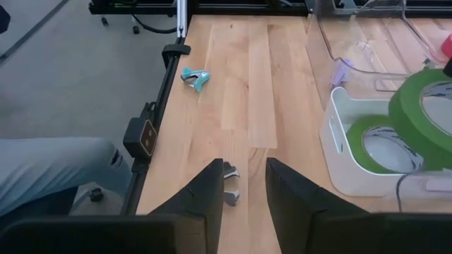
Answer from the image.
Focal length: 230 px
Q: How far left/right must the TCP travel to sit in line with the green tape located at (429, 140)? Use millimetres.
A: 183 millimetres right, more or less.
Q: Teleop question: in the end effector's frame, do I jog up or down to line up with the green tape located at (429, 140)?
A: For pointing at the green tape located at (429, 140), the required vertical shift in the tool frame is down.
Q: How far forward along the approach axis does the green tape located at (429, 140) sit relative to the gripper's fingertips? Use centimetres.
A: The green tape located at (429, 140) is 10.2 centimetres ahead.
